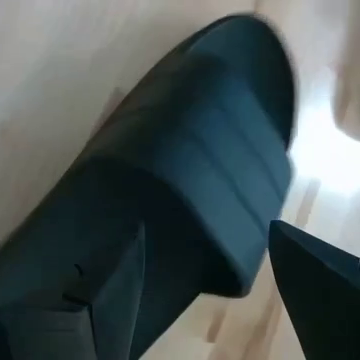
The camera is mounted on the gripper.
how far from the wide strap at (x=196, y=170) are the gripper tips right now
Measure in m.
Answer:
0.033 m
